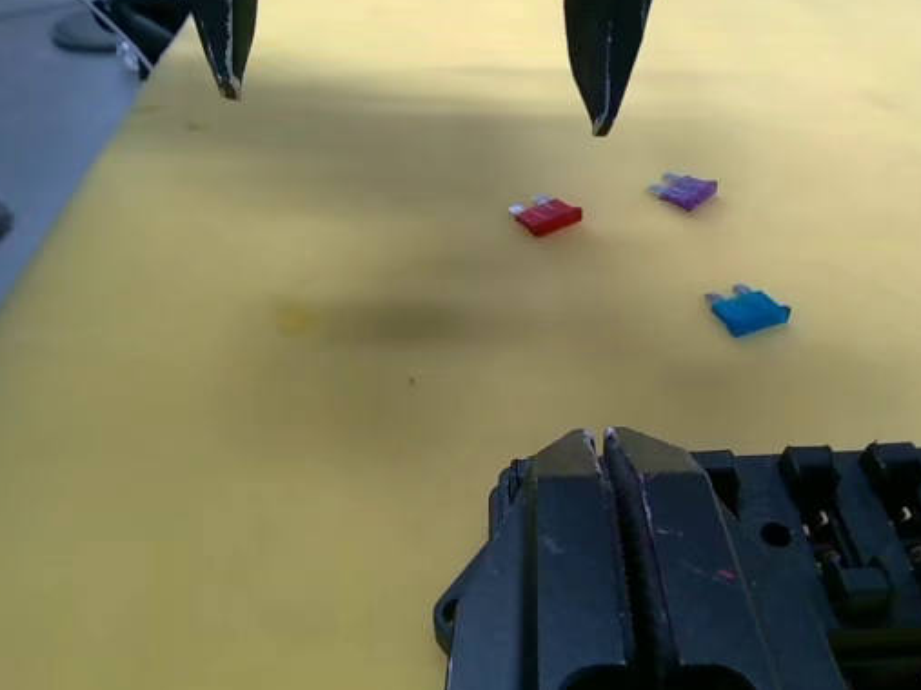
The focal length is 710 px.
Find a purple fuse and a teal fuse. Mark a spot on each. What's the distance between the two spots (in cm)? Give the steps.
Purple fuse: pixel (685, 191), depth ~ 24.1 cm
Teal fuse: pixel (749, 309), depth ~ 19.7 cm
Difference across the image ~ 4.6 cm
Depth difference = 24.1 - 19.7 = 4.4 cm
Distance = sqrt(difference across the image**2 + depth difference**2) = sqrt(4.6**2 + 4.4**2) = 6.4 cm
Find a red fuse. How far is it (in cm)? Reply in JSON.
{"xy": [547, 215], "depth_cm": 22.4}
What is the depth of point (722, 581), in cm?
6.4
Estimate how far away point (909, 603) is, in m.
0.11
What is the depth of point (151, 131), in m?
0.26
